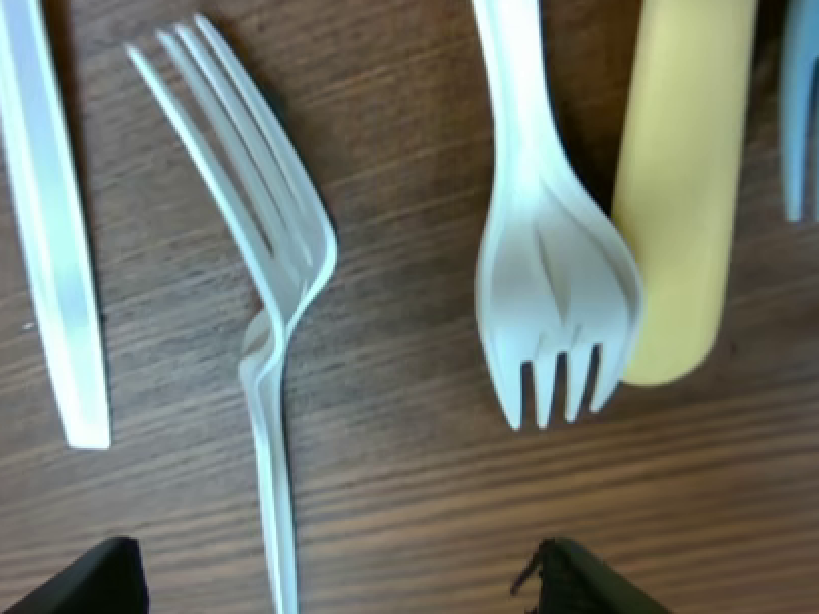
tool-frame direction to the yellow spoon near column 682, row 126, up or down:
up
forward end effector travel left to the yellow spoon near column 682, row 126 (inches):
1.3
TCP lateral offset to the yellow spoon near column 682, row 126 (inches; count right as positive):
2.0
